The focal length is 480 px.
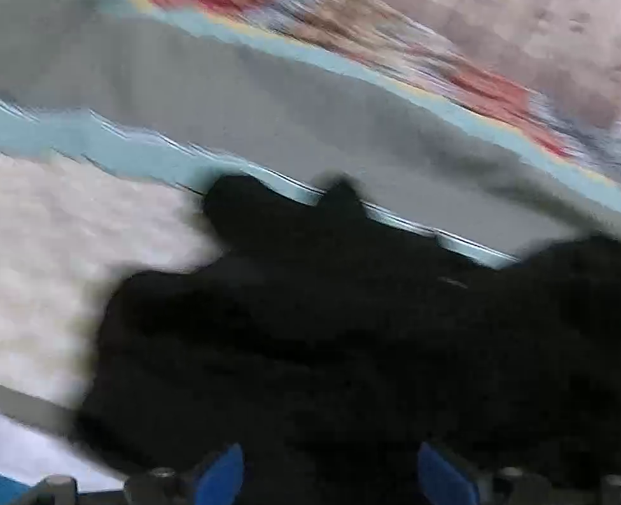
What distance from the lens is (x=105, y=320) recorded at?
27.6 cm

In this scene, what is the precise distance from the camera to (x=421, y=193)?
2.025ft

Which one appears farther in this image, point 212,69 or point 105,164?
point 212,69

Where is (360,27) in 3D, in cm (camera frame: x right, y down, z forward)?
(9.9, -49.1, 93.9)

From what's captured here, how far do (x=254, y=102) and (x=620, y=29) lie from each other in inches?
48.51

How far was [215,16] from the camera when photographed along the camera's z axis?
68.5 cm

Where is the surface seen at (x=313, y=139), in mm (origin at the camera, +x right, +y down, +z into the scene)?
(4, -152, 622)

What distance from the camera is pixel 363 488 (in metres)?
0.22

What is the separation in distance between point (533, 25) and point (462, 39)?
222 millimetres

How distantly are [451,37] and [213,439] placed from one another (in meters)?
1.31

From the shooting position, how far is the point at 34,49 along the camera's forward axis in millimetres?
513

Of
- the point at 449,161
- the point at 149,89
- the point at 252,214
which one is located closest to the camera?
the point at 252,214

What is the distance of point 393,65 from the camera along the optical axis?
84.3 cm

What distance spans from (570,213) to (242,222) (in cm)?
55.5

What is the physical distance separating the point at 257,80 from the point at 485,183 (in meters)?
0.36

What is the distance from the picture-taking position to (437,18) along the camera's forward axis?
118.8 centimetres

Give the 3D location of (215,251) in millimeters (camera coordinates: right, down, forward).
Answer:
(-76, -2, 374)

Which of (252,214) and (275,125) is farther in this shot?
(275,125)

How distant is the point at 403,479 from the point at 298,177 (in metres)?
0.38

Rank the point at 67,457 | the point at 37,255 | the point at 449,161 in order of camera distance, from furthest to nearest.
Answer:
the point at 449,161 > the point at 37,255 > the point at 67,457

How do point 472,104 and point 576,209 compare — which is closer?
point 576,209

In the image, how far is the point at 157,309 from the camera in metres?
0.28

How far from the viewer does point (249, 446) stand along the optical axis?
9.04 inches
